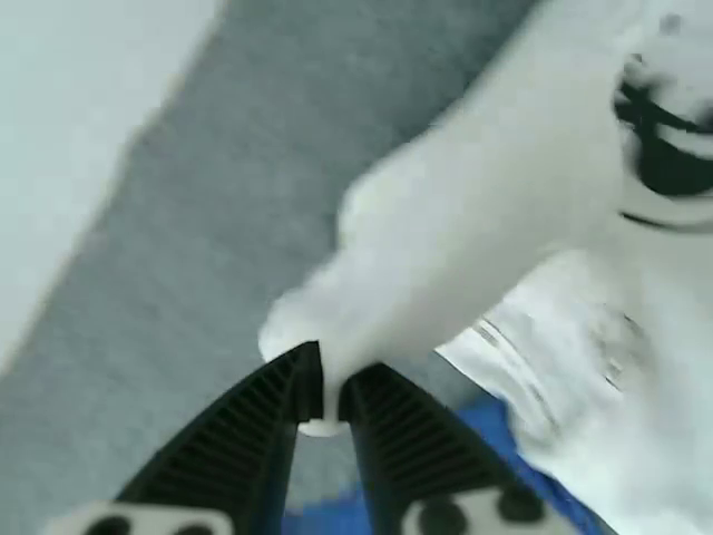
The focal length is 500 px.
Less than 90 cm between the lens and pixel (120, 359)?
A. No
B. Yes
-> B. Yes
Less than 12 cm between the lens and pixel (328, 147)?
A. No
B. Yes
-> A. No
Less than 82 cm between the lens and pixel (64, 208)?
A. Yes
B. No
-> A. Yes
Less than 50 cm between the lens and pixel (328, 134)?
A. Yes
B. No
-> A. Yes
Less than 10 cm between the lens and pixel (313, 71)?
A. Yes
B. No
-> B. No
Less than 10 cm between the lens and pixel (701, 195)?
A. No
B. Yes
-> A. No
